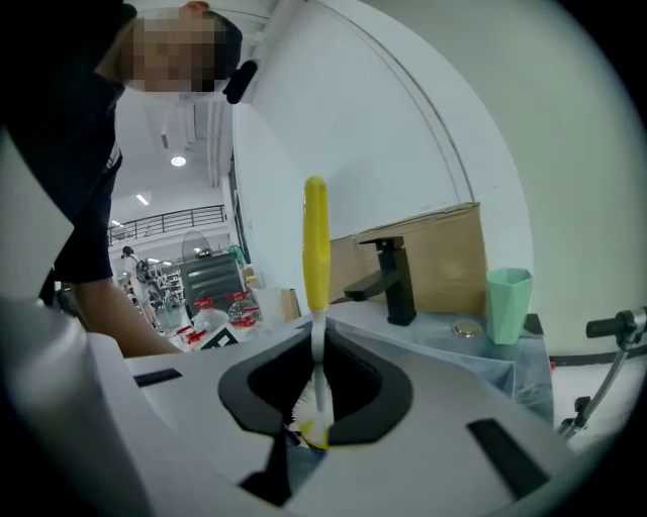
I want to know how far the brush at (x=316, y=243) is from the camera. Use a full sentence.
The brush at (x=316, y=243) lies at roughly 0.10 m from the camera.

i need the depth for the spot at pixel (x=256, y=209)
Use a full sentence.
Relative to the camera, the spot at pixel (x=256, y=209) sits at a depth of 1.43 m.

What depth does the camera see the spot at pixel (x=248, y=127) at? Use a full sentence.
Measured from the camera, the spot at pixel (x=248, y=127) is 1.32 m away.

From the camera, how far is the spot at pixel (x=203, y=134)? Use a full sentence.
Measured from the camera, the spot at pixel (x=203, y=134) is 3.31 m away.

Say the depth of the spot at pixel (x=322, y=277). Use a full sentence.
The spot at pixel (x=322, y=277) sits 0.10 m from the camera.

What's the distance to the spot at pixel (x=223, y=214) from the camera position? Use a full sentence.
The camera's distance to the spot at pixel (x=223, y=214) comes out to 5.35 m.

